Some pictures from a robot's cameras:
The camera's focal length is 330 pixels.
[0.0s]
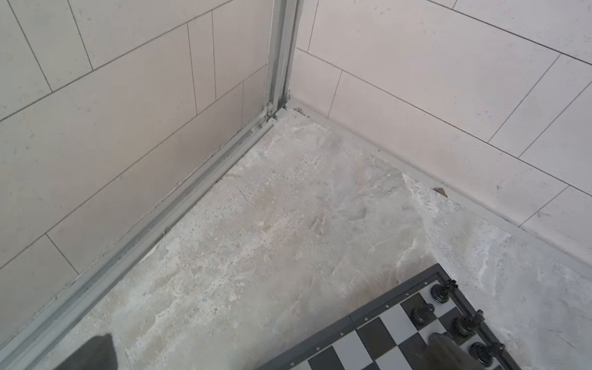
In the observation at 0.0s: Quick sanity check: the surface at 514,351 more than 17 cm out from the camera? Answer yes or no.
yes

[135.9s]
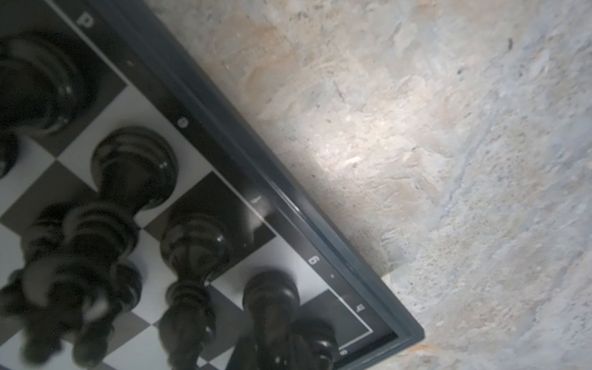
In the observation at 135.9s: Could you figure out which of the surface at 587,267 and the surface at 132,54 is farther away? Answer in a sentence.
Measured from the camera, the farther of the surface at 587,267 and the surface at 132,54 is the surface at 587,267.

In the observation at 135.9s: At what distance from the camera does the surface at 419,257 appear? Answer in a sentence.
The image puts the surface at 419,257 at a depth of 13.8 cm.

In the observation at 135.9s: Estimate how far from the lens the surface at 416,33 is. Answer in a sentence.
Relative to the camera, the surface at 416,33 sits at a depth of 9.3 cm.

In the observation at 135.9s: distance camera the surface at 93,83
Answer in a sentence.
The distance between the camera and the surface at 93,83 comes out to 6.9 cm.

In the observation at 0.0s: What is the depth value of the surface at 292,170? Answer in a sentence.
The distance between the camera and the surface at 292,170 comes out to 45.0 cm.

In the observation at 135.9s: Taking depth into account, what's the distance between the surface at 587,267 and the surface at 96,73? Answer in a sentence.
The surface at 587,267 and the surface at 96,73 sit about 19.4 cm from each other.

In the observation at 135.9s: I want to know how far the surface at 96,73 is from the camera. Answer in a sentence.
The surface at 96,73 sits 6.8 cm from the camera.

